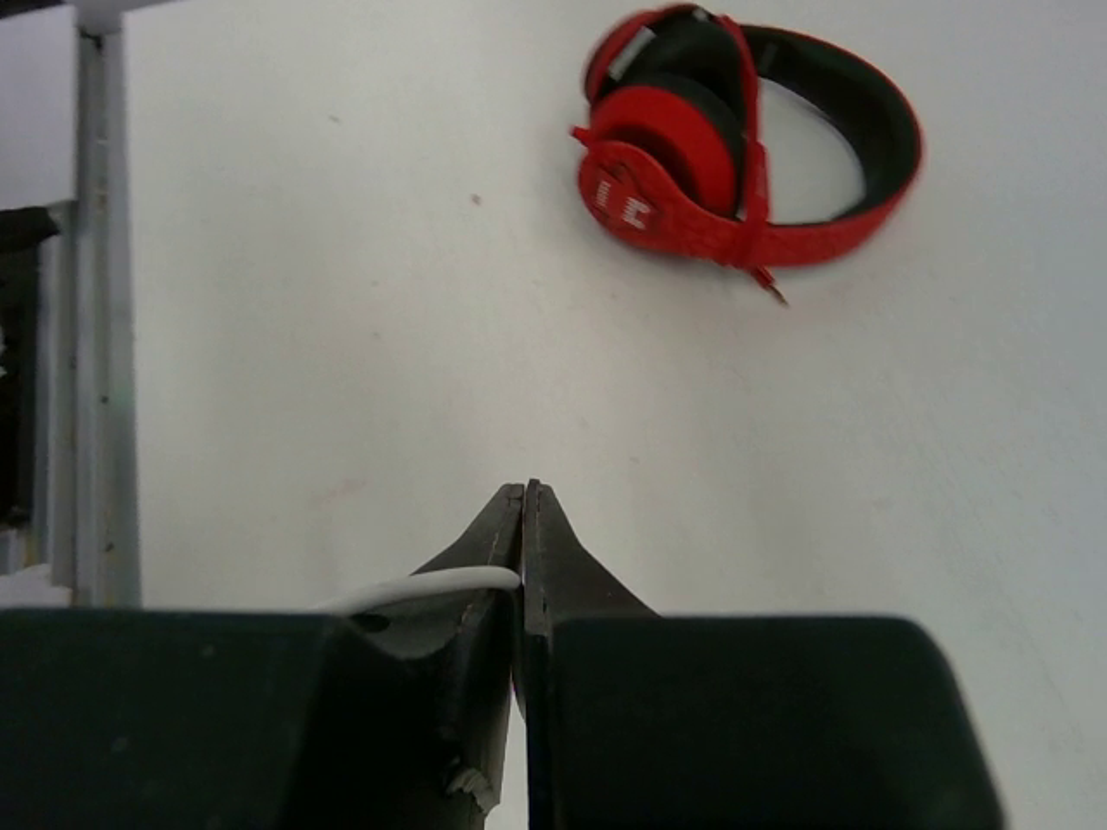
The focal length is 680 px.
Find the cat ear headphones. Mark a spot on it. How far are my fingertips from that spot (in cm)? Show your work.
Where the fingertips would meet: at (525, 500), depth ≈ 14.9 cm
Cat ear headphones: at (675, 173), depth ≈ 31.9 cm
Ahead = object depth - fingertip depth = 31.9 - 14.9 = 17.0 cm
Right of the fingertips ≈ 6.4 cm
Down from the fingertips ≈ -13.5 cm
Total distance = √(ahead² + right² + down²) = √(17.0² + 6.4² + (-13.5)²) = 22.6 cm
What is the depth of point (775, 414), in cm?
34.0
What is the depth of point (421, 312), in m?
0.37
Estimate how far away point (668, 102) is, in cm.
31.1
